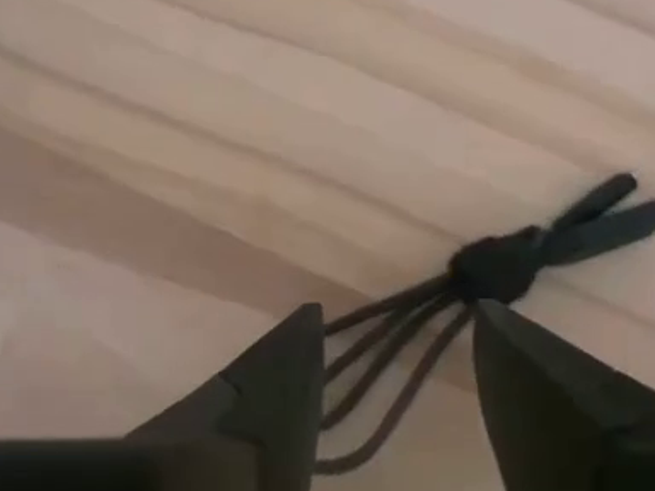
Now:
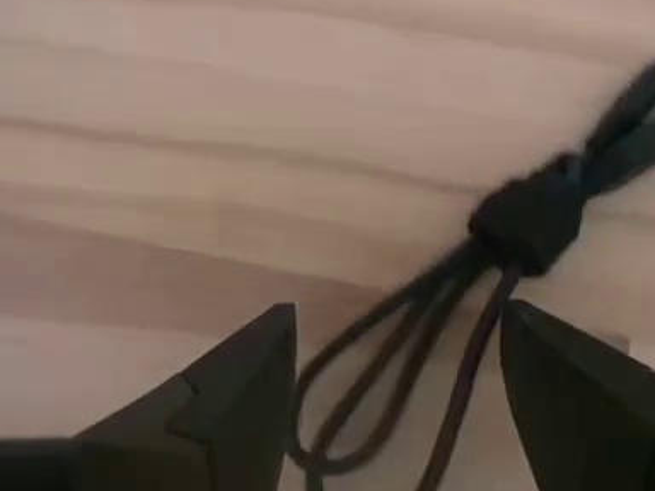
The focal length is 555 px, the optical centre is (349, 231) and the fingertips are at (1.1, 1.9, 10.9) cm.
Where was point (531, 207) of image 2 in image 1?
[498, 261]
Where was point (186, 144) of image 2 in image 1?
[245, 149]
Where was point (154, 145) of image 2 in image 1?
[221, 144]
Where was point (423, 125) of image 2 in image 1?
[429, 177]
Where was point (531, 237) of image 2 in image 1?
[492, 285]
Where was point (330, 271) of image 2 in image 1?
[332, 274]
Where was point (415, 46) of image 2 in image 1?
[434, 115]
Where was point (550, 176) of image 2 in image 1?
[518, 241]
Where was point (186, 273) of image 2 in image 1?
[222, 250]
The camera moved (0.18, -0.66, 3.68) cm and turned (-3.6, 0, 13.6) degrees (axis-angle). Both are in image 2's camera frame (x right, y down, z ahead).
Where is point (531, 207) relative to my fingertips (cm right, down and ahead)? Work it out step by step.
Same point in image 1: (498, 261)
Lens distortion: small
Corrected for the turn = (498, 261) rotated by (3.6, 0, -13.6) degrees = (497, 191)
Parallax in x = 497 - 531 = -34 px
Pixels from centre = 497 - 349 = 148 px
Depth = (focal length * move right - pixels from centre * move ahead) / parallax = (555 * 0.18 - 148 * 3.68) / (-34) = (99.9 - 544.64) / (-34) = -444.74 / (-34) = 13.1 cm
Right of the camera = (x - centre x) * depth / focal length = (531 - 349) * 13.1 / 555 = 4.3 cm
Down from the camera = (y - centre y) * depth / focal length = (207 - 231) * 13.1 / 555 = -0.6 cm
From the fingertips = (right, down, depth) - fingertips = (4.3, -0.6, 13.1) - (1.1, 1.9, 10.9) = (3.2, -2.5, 2.2) cm
Between the fingers? no
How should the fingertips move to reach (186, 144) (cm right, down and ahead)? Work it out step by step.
Same point in image 1: (245, 149)
Lens distortion: small
Corrected for the turn = (245, 149) rotated by (3.6, 0, -13.6) degrees = (223, 140)
Parallax in x = 223 - 186 = 37 px
Pixels from centre = 223 - 349 = -126 px
Depth = (focal length * move right - pixels from centre * move ahead) / parallax = (555 * 0.18 - (-126) * 3.68) / 37 = (99.9 - (-463.68)) / 37 = 563.58 / 37 = 15.2 cm
Right of the camera = (x - centre x) * depth / focal length = (186 - 349) * 15.2 / 555 = -4.5 cm
Down from the camera = (y - centre y) * depth / focal length = (144 - 231) * 15.2 / 555 = -2.4 cm
From the fingertips = (right, down, depth) - fingertips = (-4.5, -2.4, 15.2) - (1.1, 1.9, 10.9) = (-5.6, -4.3, 4.3) cm
Between the fingers? no
